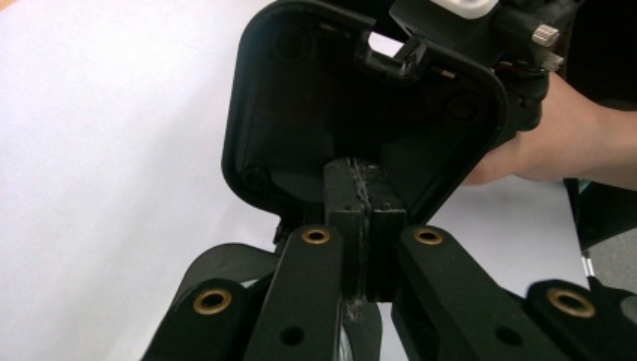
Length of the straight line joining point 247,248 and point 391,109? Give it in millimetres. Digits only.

72

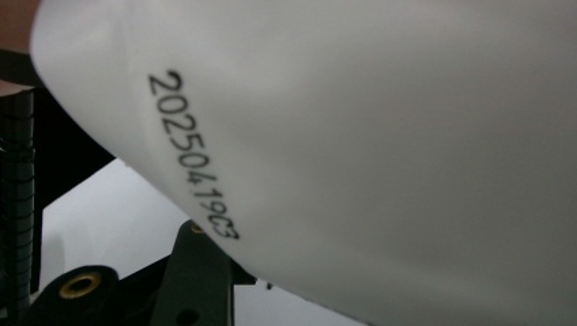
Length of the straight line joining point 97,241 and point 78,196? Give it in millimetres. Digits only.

106

